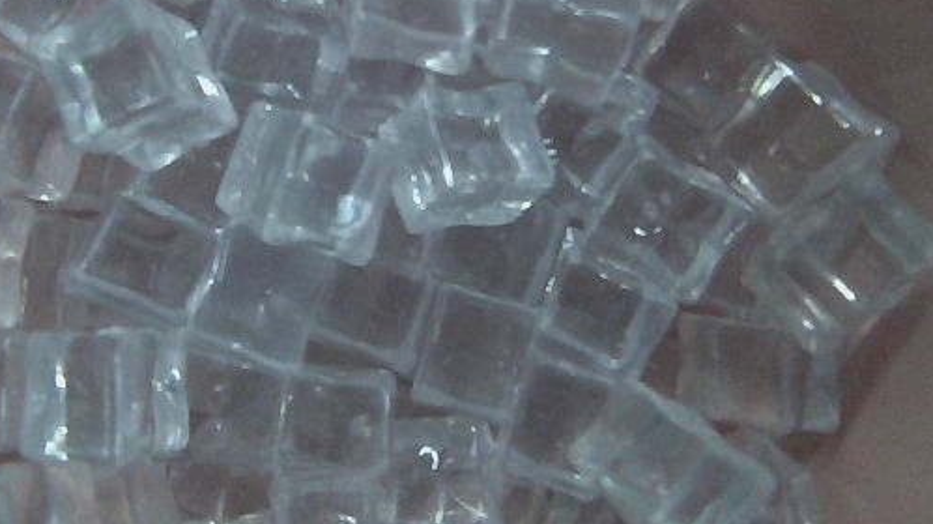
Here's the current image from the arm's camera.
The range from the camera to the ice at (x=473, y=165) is 15.5 centimeters.
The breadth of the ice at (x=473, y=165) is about 2.6 centimeters.
